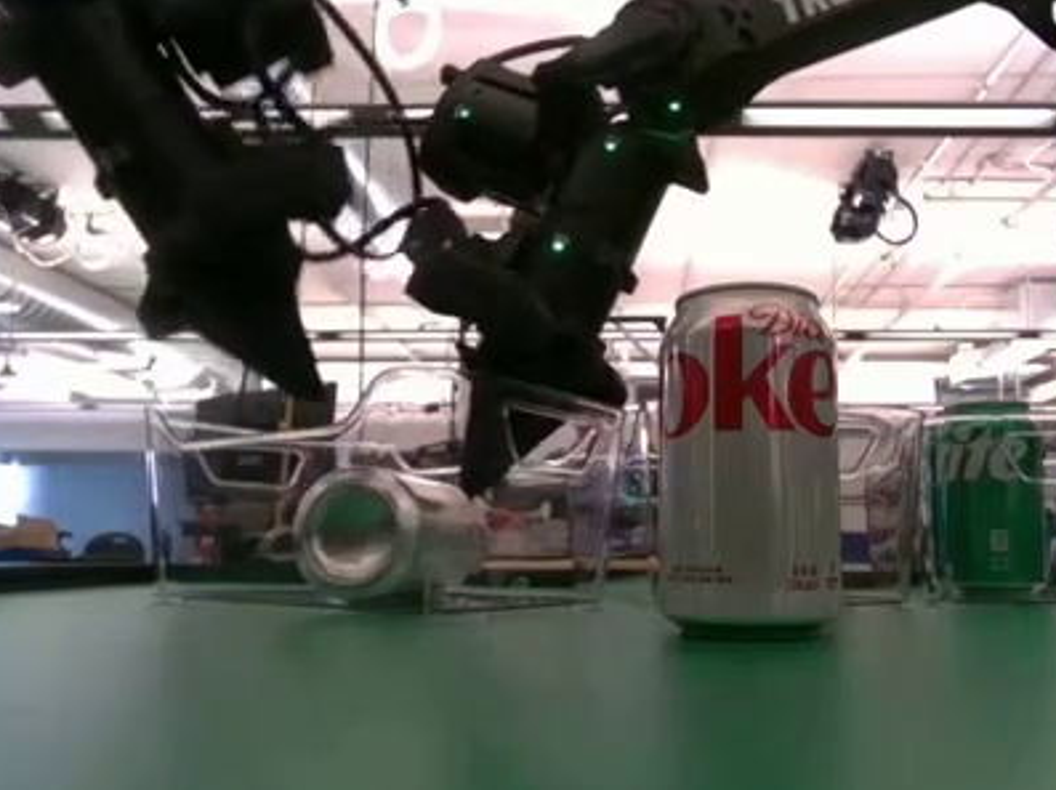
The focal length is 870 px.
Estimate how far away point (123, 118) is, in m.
0.404
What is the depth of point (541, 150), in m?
0.465
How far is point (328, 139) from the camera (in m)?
0.461
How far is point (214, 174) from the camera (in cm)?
36.0
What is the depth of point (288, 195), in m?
0.375
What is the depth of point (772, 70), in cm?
46.9
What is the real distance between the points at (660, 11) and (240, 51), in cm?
20.9
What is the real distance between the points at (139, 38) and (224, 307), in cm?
13.2
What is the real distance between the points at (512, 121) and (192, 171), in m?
0.159
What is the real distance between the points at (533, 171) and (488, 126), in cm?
3.3
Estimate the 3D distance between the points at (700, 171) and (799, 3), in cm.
9.7
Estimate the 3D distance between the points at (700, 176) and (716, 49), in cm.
6.2
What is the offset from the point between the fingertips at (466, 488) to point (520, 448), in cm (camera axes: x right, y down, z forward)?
2.8, -2.1, 0.1
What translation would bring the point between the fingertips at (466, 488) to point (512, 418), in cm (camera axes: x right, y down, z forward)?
2.7, -3.6, -1.9
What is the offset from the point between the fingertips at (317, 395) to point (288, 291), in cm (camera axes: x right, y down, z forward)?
-0.8, -5.1, -2.1
